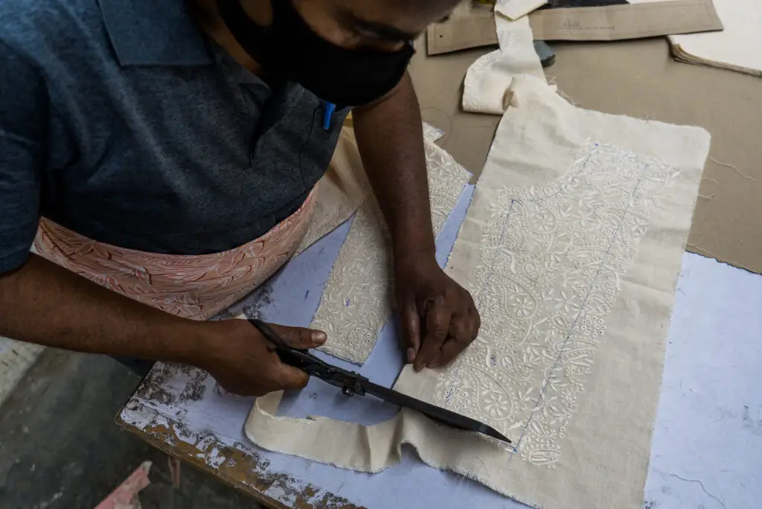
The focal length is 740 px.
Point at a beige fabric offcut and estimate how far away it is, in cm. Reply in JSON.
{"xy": [374, 264], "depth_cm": 82.4}
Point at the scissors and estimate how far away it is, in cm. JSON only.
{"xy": [367, 386], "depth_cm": 71.7}
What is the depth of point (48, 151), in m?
0.540
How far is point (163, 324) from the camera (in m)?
0.658
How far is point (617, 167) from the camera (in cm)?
86.0
